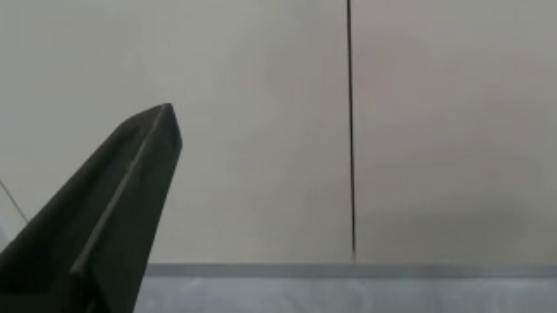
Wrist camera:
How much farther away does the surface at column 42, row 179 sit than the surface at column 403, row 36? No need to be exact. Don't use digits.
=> Seventeen centimetres
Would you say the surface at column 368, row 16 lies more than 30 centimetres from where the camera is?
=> Yep
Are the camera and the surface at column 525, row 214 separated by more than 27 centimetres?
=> Yep
